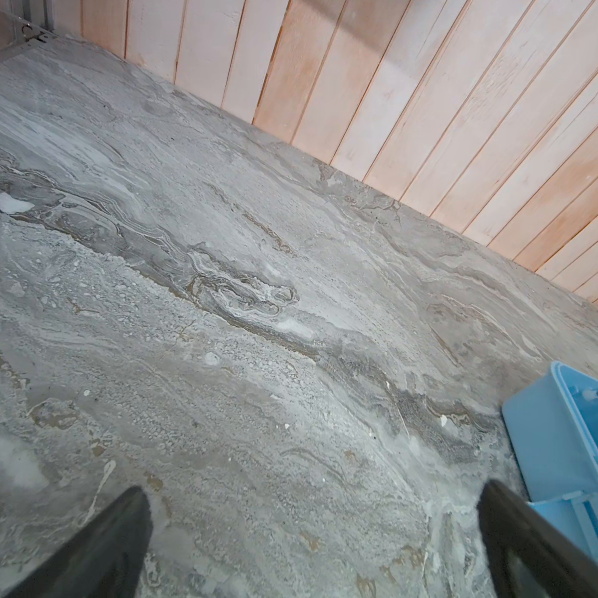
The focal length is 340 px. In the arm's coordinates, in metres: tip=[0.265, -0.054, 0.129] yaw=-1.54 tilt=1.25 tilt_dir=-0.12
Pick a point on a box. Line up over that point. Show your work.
Box: pixel (571, 468)
Going straight down, the gripper lands at: (211, 573)
Error right in the picture: about 0.262 m
Error up in the picture: about 0.069 m
Picture right, in the arm's axes = (cos(yaw), sin(yaw)) = (cos(-1.54), sin(-1.54)) = (0.031, -1.000)
Picture up, in the arm's axes = (-sin(yaw), cos(yaw)) = (1.000, 0.031)
Move = error right * picture right + error up * picture up = 0.262 * (0.031, -1.000) + 0.069 * (1.000, 0.031) = (0.077, -0.260) m
Target = tip + move = (0.265, -0.054) + (0.077, -0.260) = (0.342, -0.314) m
Distance to move = sqrt(0.077^2 + (-0.260)^2) = 0.271 m
Lined up already (within 0.02 m)? 0.271 >= 0.02, so no
